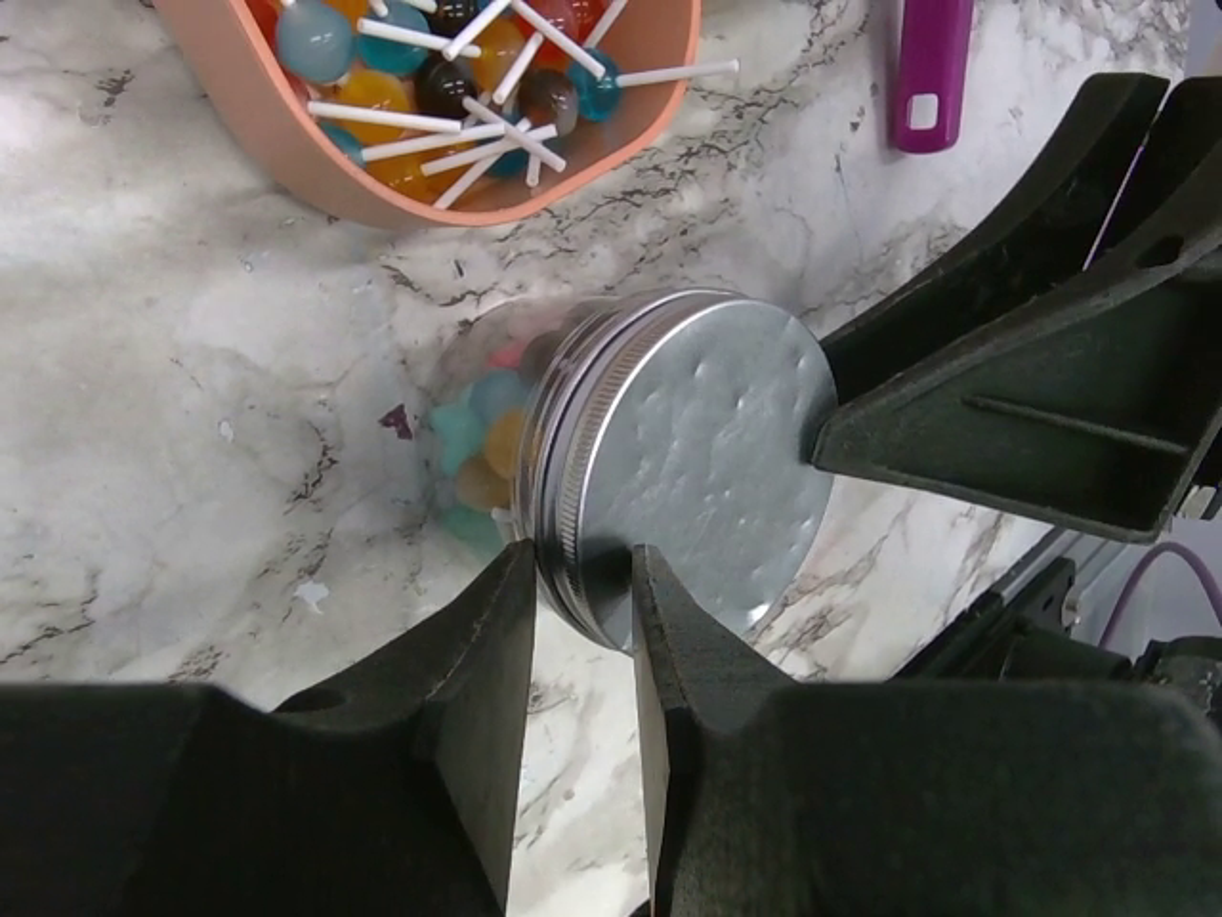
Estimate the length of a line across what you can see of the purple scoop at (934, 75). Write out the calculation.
Physical span ≈ 2.3 cm
Opposite edges: (899, 72), (964, 79)
Span in the image = sqrt((964 - 899)^2 + (79 - 72)^2) = 65 px
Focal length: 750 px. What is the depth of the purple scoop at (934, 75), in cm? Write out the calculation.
Distance from the camera = focal length * physical span / span in the image = 750 * 2.3 / 65 = 26.5 cm
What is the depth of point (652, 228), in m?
0.227
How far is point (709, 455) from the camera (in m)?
0.156
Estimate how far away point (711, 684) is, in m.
0.080
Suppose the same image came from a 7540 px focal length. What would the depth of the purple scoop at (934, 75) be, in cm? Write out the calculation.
Distance from the camera = focal length * physical span / span in the image = 7540 * 2.3 / 65 = 266.8 cm
